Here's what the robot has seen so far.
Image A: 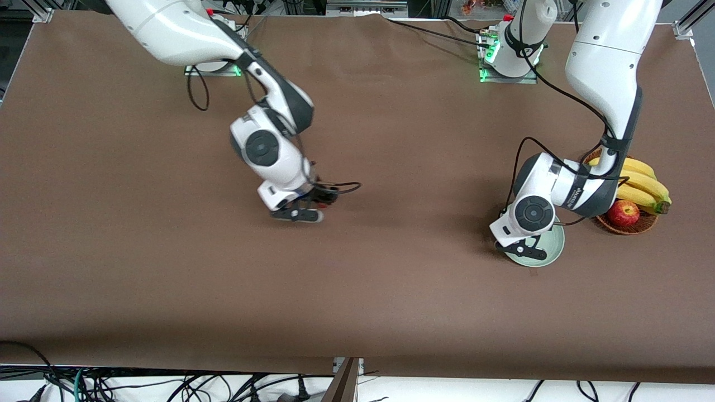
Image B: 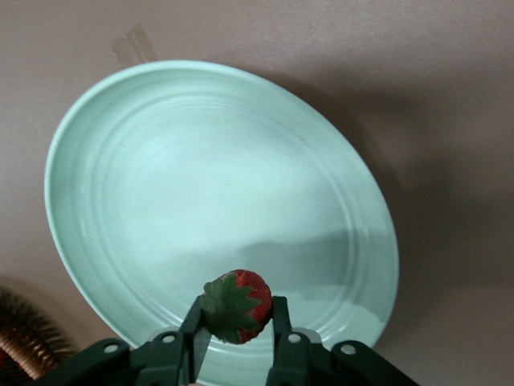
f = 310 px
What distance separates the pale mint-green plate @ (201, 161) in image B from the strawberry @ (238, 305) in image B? 76 mm
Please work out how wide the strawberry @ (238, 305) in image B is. 32 mm
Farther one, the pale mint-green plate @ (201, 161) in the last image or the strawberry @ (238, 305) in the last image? the pale mint-green plate
